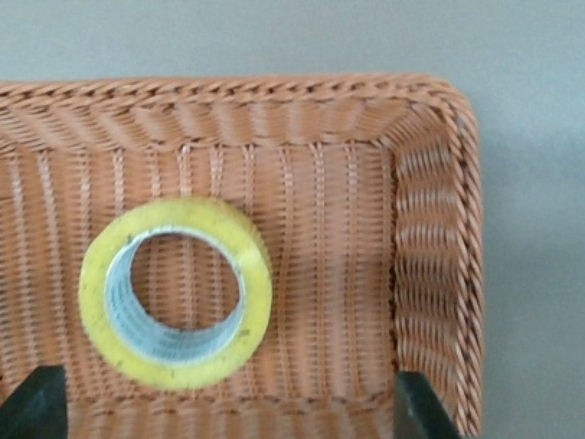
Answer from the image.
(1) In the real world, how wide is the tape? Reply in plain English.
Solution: The tape: about 0.111m.
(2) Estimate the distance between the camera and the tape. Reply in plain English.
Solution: About 0.333m from the camera.
